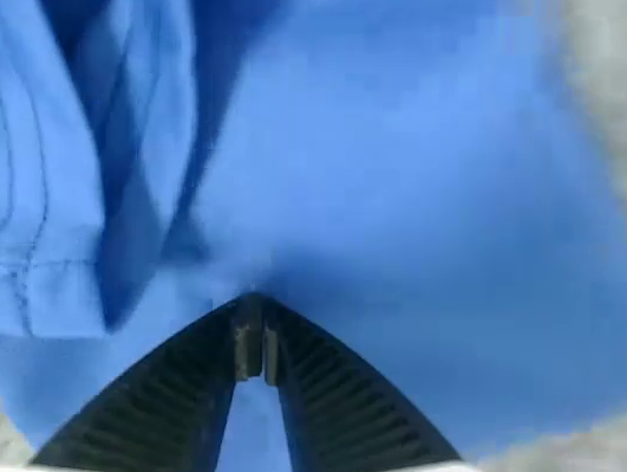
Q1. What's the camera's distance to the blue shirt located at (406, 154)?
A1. 12.6 cm, roughly.

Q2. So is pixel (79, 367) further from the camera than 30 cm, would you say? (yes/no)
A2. No

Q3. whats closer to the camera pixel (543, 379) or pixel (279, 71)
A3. Pixel (279, 71) is nearer the lens.

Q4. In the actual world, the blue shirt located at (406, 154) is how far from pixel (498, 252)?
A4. About 3.8 cm, straight-line.

